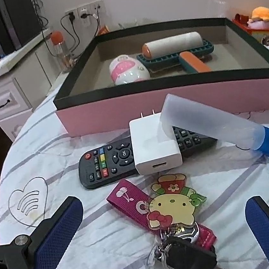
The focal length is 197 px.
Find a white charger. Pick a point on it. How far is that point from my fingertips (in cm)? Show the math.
Where the fingertips would meet: at (162, 192), depth ≈ 13.1 cm
White charger: at (154, 151), depth ≈ 16.3 cm
Ahead = object depth − fingertip depth = 16.3 − 13.1 = 3.2 cm
Right of the fingertips ≈ -0.6 cm
Down from the fingertips ≈ -2.6 cm
Distance = √(ahead² + right² + down²) = √(3.2² + (-0.6)² + (-2.6)²) = 4.2 cm
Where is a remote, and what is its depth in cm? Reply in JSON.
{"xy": [116, 161], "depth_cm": 18.9}
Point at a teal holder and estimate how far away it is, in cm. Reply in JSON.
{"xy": [199, 54], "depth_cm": 29.8}
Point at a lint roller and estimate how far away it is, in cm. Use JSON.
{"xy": [174, 47], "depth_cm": 29.5}
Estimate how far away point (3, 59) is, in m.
0.676
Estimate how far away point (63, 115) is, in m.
0.211
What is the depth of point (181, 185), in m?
0.169
